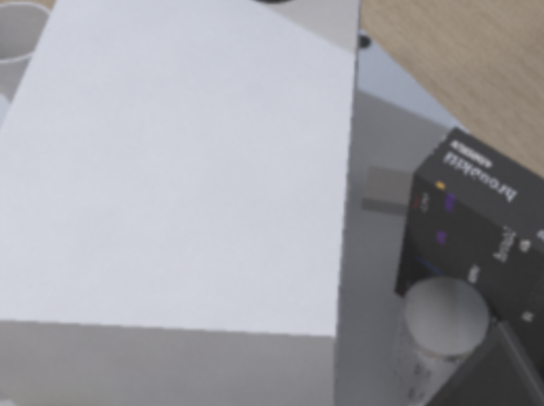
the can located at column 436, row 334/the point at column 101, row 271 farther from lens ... the can located at column 436, row 334
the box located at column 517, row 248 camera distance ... 0.520 metres
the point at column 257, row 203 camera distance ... 0.513 metres
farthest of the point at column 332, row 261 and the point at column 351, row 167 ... the point at column 351, row 167
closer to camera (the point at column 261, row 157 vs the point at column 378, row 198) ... the point at column 261, row 157
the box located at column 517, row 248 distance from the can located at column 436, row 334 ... 0.100 metres
